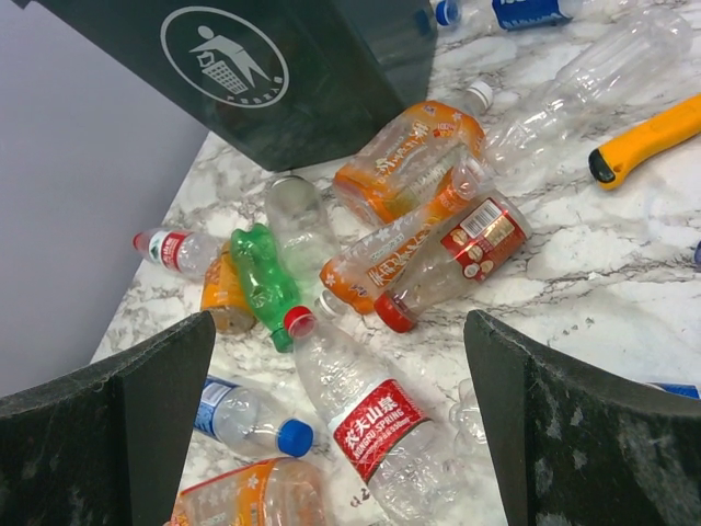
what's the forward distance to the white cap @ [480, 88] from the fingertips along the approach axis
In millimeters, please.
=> Around 359 millimeters.
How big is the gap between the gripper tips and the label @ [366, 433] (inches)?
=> Around 8.2 inches.
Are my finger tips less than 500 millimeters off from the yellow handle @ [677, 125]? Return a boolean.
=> True
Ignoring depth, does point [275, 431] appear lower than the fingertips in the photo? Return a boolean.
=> True.
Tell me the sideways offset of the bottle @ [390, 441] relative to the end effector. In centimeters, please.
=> Right by 3.3 centimeters.
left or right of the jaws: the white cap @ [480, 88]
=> Right.
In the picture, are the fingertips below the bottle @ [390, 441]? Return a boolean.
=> False.
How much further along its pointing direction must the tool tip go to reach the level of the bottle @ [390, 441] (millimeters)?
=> Around 23 millimeters.
